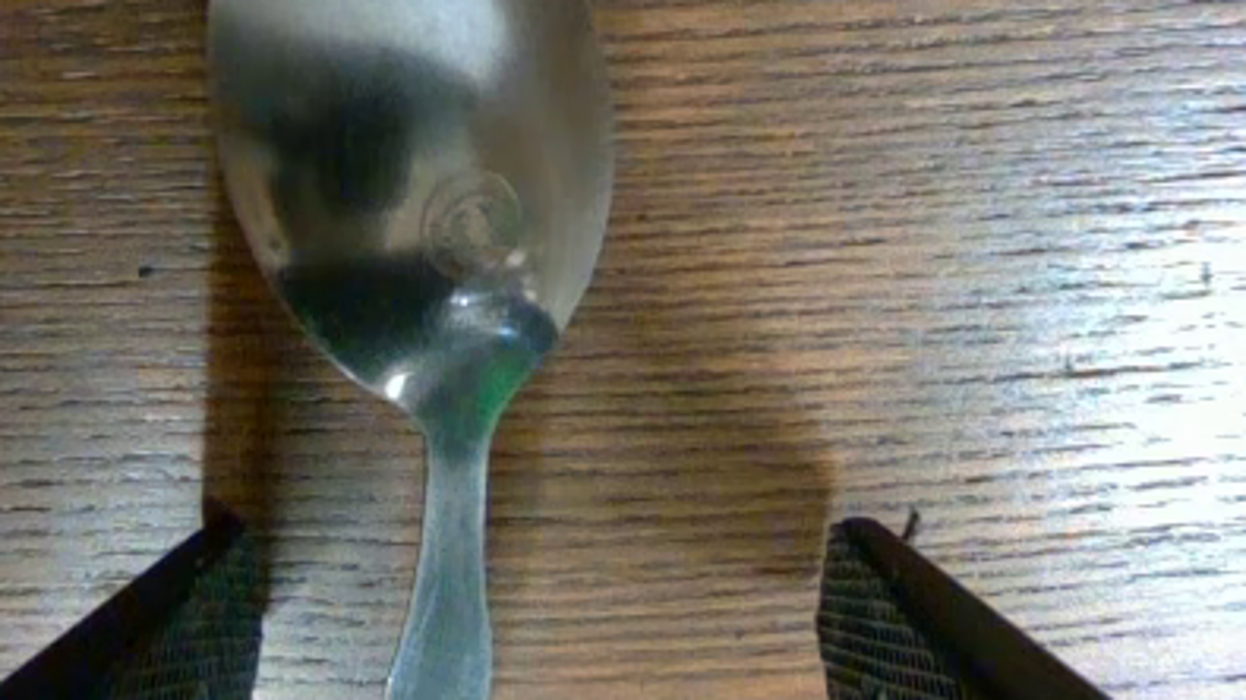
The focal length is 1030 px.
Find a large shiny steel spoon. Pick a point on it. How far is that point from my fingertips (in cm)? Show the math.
Where the fingertips would meet: at (533, 577), depth: about 9.5 cm
Large shiny steel spoon: at (411, 102), depth: about 6.6 cm
Forward = object depth - fingertip depth = 6.6 - 9.5 = -2.9 cm
Right of the fingertips: about -0.7 cm
Down from the fingertips: about -4.1 cm
Straight-line distance = sqrt(forward^2 + right^2 + down^2) = sqrt((-2.9)^2 + (-0.7)^2 + (-4.1)^2) = 5.1 cm
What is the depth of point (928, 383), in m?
0.09
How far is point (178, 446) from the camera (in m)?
0.09
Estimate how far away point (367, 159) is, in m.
0.07
